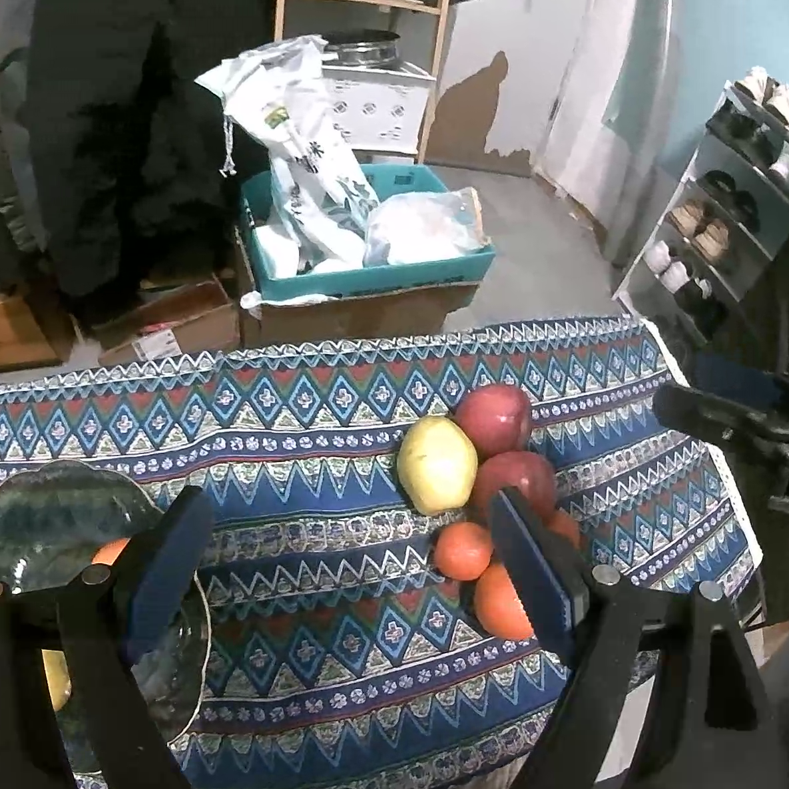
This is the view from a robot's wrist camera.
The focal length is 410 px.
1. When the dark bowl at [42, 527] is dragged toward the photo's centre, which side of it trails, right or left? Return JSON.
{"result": "left"}
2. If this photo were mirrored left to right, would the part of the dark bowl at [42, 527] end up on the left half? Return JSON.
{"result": "no"}
